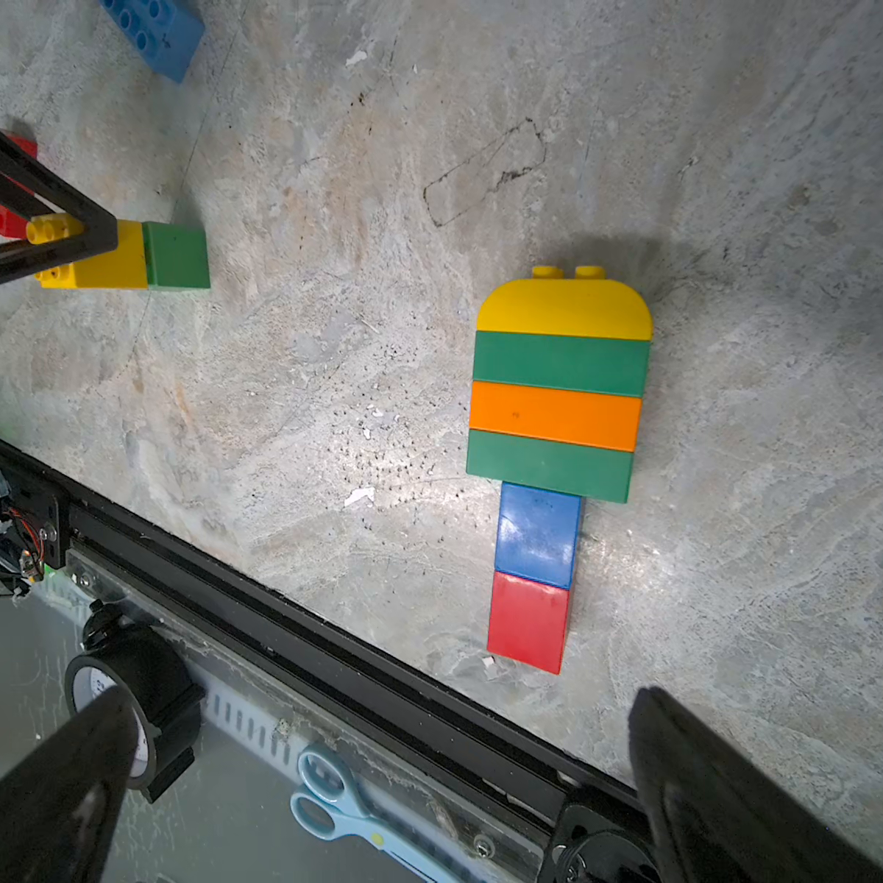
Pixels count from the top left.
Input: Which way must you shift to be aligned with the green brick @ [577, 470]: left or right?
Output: Easy: right.
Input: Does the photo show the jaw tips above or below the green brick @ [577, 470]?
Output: The jaw tips appear below the green brick @ [577, 470] in the photo.
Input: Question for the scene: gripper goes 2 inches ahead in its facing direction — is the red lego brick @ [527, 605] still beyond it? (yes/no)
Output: Yes
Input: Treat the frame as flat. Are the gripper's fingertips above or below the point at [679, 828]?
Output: The gripper's fingertips appear above the point at [679, 828] in the frame.
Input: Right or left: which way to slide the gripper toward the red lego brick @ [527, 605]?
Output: For the red lego brick @ [527, 605], it's right.
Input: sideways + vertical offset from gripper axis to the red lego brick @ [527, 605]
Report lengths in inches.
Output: The gripper should go 2.5 inches to the right and 2.7 inches down.
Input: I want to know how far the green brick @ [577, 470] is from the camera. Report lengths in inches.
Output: Roughly 7.7 inches from the viewpoint.
